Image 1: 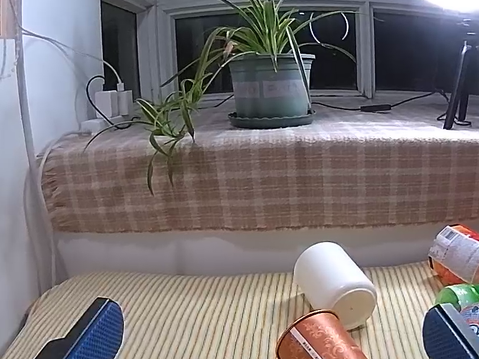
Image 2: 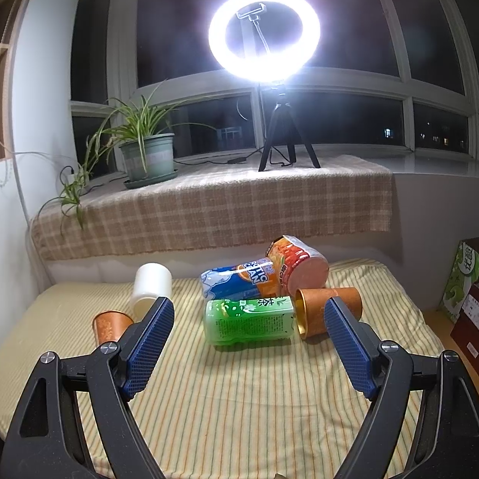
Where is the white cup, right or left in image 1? Right.
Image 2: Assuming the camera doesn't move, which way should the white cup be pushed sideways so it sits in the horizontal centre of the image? Right.
